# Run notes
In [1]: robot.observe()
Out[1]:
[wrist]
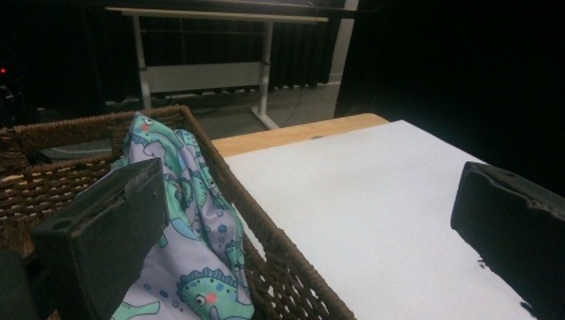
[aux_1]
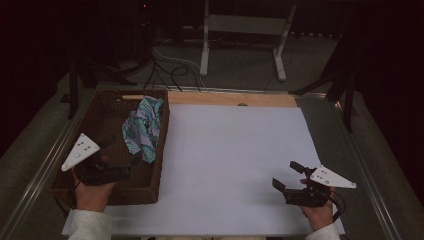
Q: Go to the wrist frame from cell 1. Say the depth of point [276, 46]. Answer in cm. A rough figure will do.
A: Seen from the camera, point [276, 46] lies at a depth of 234 centimeters.
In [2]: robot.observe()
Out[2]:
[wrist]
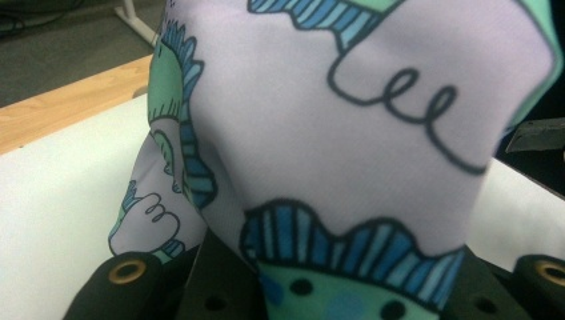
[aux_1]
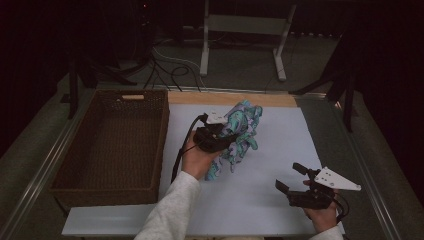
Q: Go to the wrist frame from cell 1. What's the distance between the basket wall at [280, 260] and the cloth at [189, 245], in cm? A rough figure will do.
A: The basket wall at [280, 260] and the cloth at [189, 245] are 8 centimeters apart.
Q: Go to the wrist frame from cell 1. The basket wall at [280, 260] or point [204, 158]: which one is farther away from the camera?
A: For the basket wall at [280, 260] versus point [204, 158], the deeper object is point [204, 158].
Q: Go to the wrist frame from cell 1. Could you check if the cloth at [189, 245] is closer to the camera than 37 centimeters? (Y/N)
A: Y
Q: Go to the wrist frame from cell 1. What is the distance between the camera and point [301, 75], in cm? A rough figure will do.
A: Measured from the camera, point [301, 75] is 265 centimeters away.
